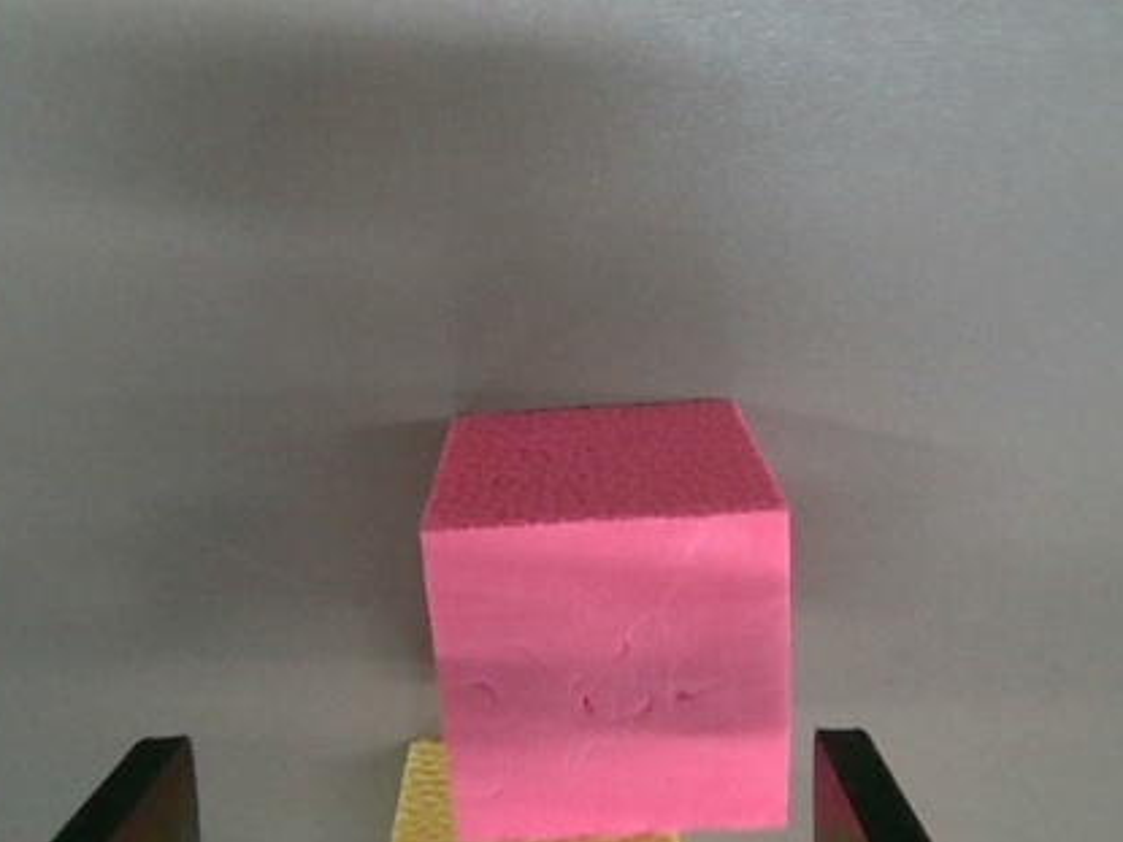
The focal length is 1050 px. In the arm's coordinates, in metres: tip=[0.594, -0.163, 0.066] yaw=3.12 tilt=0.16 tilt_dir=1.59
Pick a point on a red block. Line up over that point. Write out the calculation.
Red block: at (604, 613)
Spot straight below the gripper: (509, 706)
Error right in the picture ~ 0.017 m
Error up in the picture ~ 0.017 m
Picture right, in the arm's axes = (cos(yaw), sin(yaw)) = (cos(3.12), sin(3.12)) = (-1.000, 0.022)
Picture up, in the arm's axes = (-sin(yaw), cos(yaw)) = (-0.022, -1.000)
Move = error right * picture right + error up * picture up = 0.017 * (-1.000, 0.022) + 0.017 * (-0.022, -1.000) = (-0.017, -0.017) m
New position = tip + move = (0.594, -0.163) + (-0.017, -0.017) = (0.577, -0.180) m
Distance to move = sqrt((-0.017)**2 + (-0.017)**2) = 0.024 m
Lined up already (within 0.02 m)? 0.024 >= 0.02, so no
